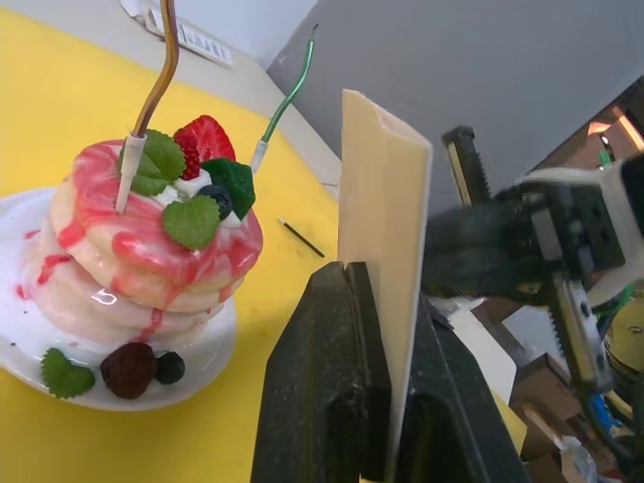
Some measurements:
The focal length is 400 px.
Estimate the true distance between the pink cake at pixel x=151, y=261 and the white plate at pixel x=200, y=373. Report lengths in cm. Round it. around 7 centimeters
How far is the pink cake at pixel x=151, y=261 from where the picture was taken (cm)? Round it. around 14 centimeters
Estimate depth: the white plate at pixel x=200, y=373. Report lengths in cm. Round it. around 18 centimeters
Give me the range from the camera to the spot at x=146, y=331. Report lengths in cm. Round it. around 16 centimeters
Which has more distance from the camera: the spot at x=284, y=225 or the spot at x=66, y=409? the spot at x=284, y=225
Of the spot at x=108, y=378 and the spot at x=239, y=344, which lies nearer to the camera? the spot at x=108, y=378
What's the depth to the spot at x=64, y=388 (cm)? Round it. around 14 centimeters
